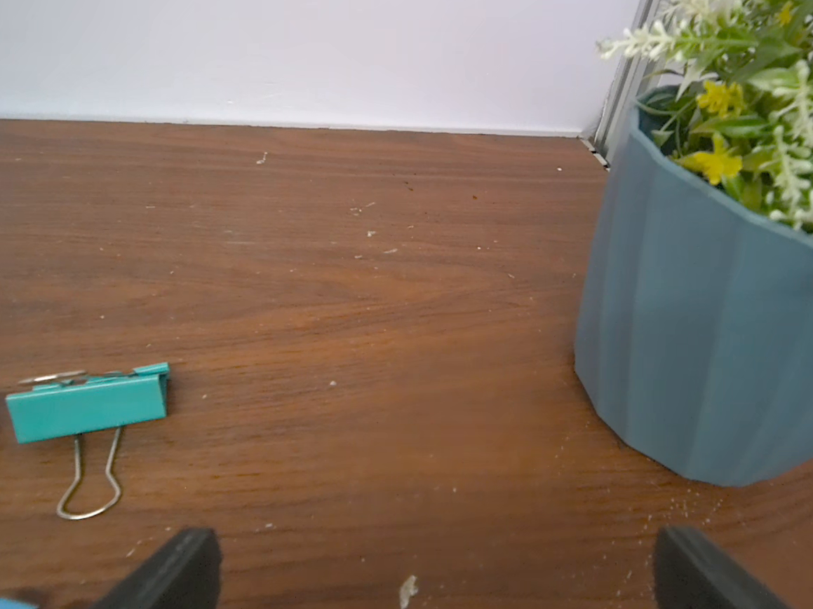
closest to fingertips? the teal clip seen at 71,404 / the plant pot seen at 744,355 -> plant pot
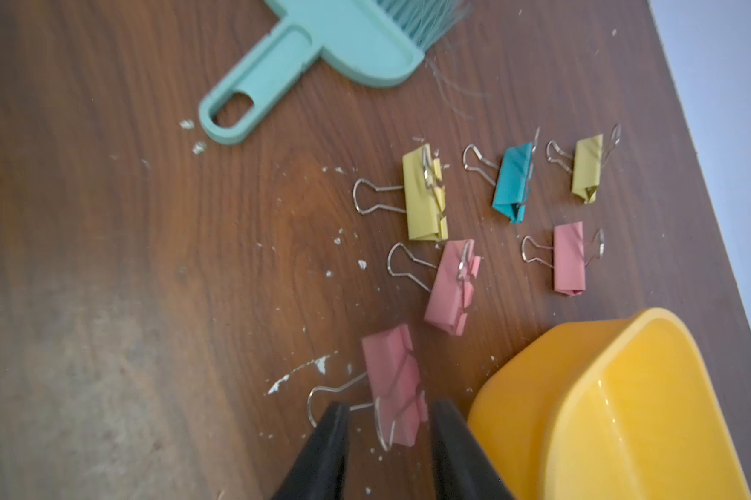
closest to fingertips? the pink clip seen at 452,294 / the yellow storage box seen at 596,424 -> pink clip
